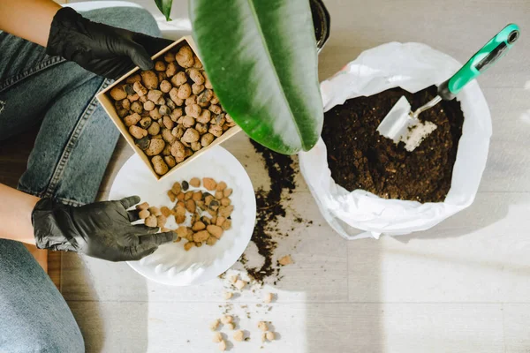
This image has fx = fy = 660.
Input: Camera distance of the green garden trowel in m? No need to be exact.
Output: Around 1.03 m
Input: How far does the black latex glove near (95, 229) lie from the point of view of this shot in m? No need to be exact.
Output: Around 0.96 m
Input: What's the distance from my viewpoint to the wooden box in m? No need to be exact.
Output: Around 0.93 m
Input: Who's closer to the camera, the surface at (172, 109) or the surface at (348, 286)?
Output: The surface at (172, 109)
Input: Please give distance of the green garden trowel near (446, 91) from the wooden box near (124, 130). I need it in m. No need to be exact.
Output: Around 0.50 m
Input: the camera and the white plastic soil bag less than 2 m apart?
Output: Yes
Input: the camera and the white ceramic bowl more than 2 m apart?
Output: No
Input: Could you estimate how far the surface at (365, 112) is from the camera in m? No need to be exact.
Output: Around 1.08 m
